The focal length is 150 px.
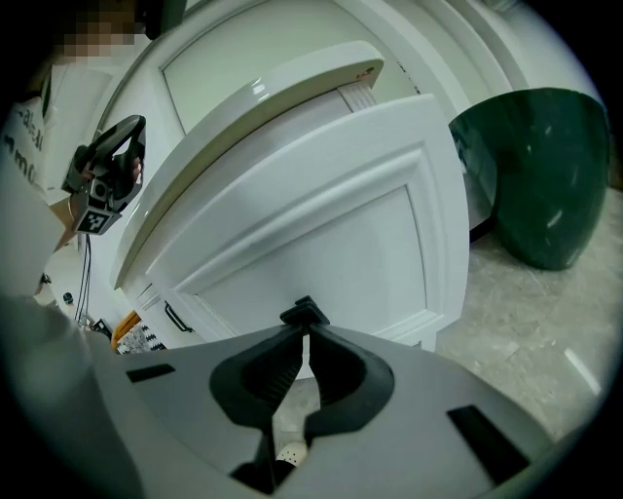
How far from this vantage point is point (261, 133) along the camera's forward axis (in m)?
0.172

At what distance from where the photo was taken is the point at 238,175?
0.647 feet

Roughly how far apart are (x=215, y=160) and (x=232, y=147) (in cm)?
3.4

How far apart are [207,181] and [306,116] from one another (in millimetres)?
183

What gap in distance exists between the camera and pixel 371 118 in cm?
14.9

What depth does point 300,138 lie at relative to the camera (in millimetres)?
175

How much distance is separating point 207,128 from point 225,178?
8.0 cm

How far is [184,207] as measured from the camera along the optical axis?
21.7 centimetres

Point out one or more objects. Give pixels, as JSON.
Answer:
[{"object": "white cabinet", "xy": [326, 244]}, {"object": "dark green bin", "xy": [541, 175]}]

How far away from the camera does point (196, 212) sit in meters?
0.222

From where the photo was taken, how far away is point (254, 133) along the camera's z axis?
0.563 feet

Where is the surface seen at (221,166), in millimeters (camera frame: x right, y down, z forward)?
(-139, -130, 191)

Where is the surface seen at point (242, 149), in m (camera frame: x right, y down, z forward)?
(-0.100, -0.148, 0.182)

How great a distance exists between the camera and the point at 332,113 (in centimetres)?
15.9
